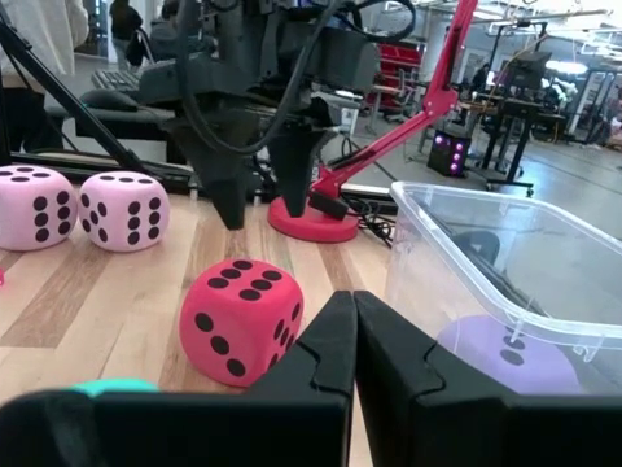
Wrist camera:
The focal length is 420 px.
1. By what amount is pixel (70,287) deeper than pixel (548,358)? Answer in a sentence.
It's 0.209 m deeper.
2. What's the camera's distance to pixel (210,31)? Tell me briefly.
Looks like 0.289 m.
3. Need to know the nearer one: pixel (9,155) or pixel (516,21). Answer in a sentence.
It's pixel (9,155).
